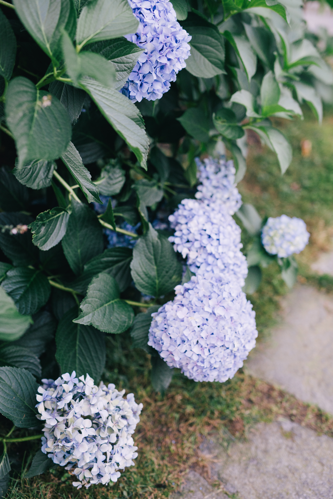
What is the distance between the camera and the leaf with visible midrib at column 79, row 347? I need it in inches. The leaf with visible midrib at column 79, row 347 lies at roughly 29 inches from the camera.
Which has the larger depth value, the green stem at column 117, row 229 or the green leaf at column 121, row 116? Between the green leaf at column 121, row 116 and the green stem at column 117, row 229, the one that lies farther from the camera is the green stem.
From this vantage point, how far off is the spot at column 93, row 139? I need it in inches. The distance between the lens and the spot at column 93, row 139 is 33 inches.
